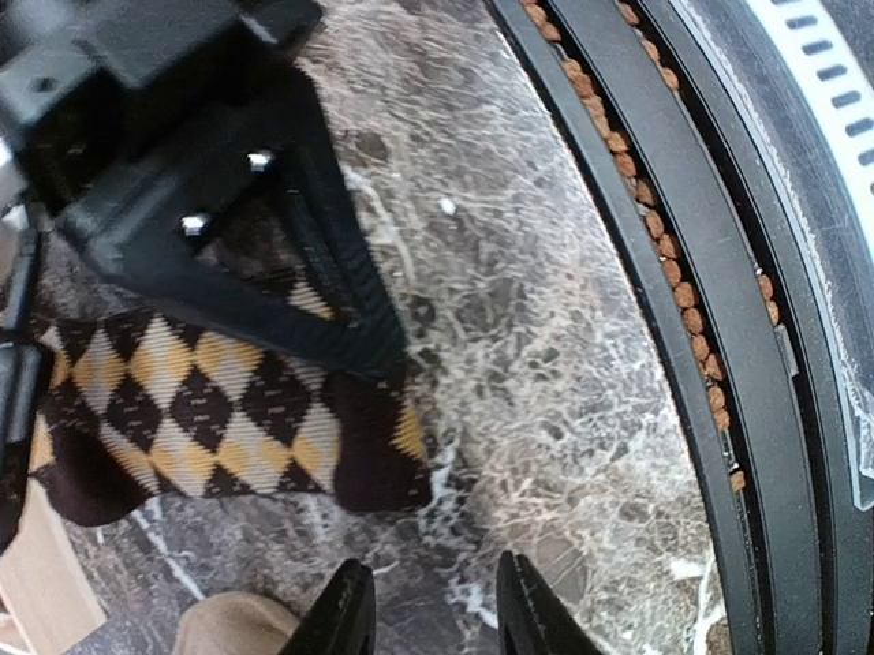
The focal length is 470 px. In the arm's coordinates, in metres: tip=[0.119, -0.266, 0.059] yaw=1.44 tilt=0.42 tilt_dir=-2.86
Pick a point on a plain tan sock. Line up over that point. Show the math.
Plain tan sock: at (235, 621)
Going straight down, the gripper lands at: (464, 494)
Offset right in the picture ≈ -0.082 m
Offset up in the picture ≈ -0.055 m
Picture right, in the arm's axes = (cos(yaw), sin(yaw)) = (cos(1.44), sin(1.44)) = (0.130, 0.991)
Picture up, in the arm's axes = (-sin(yaw), cos(yaw)) = (-0.991, 0.130)
Move = offset right × picture right + offset up × picture up = -0.082 × (0.130, 0.991) + (-0.055) × (-0.991, 0.130) = (0.044, -0.088) m
New position = tip + move = (0.119, -0.266) + (0.044, -0.088) = (0.163, -0.354) m
Length of the move = √(0.044² + (-0.088)²) = 0.098 m
Lined up to begin with (within 0.02 m)? 0.098 ≥ 0.02, so no
